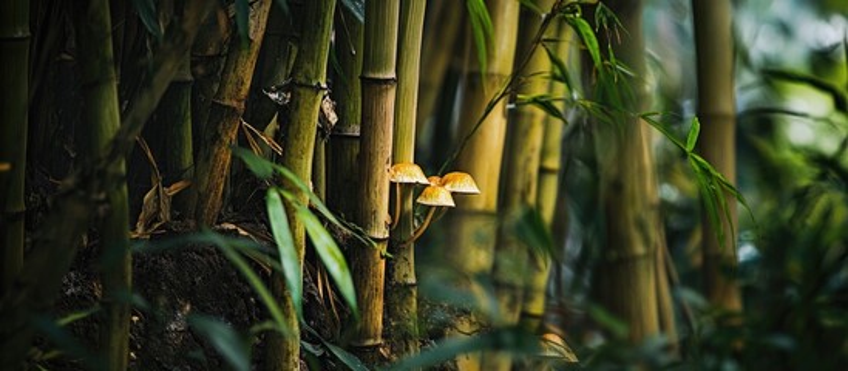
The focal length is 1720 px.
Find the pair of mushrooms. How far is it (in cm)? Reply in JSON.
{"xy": [431, 190], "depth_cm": 179.1}
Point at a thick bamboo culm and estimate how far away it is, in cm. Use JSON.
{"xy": [346, 116], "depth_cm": 181.0}
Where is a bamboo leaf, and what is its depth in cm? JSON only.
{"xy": [284, 248], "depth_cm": 144.6}
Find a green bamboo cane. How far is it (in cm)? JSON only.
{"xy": [549, 190], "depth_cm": 235.7}
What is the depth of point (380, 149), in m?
1.733
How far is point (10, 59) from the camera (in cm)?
148.8
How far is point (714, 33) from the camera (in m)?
2.305
